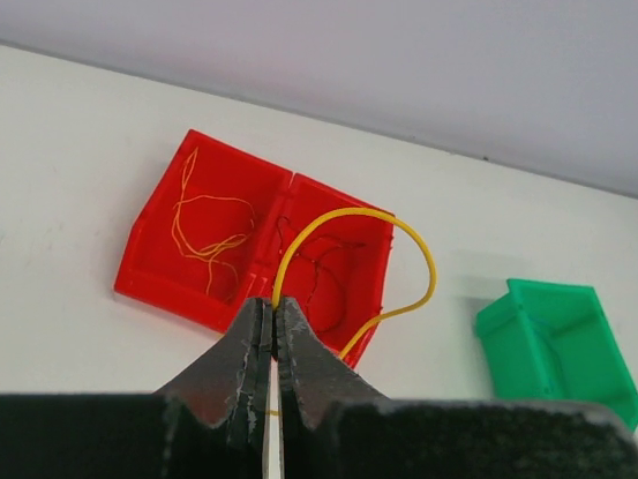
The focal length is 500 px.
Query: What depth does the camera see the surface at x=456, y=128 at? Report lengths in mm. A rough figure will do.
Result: about 746 millimetres
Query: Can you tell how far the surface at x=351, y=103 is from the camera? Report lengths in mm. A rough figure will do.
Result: about 710 millimetres
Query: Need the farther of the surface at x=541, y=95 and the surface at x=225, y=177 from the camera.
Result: the surface at x=541, y=95
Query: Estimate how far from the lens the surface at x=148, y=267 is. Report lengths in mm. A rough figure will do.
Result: about 489 millimetres
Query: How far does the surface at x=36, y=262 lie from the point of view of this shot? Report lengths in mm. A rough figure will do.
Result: about 464 millimetres
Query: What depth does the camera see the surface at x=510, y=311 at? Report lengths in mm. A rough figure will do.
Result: about 562 millimetres
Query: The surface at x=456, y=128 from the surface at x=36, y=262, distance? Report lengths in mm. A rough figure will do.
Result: about 580 millimetres
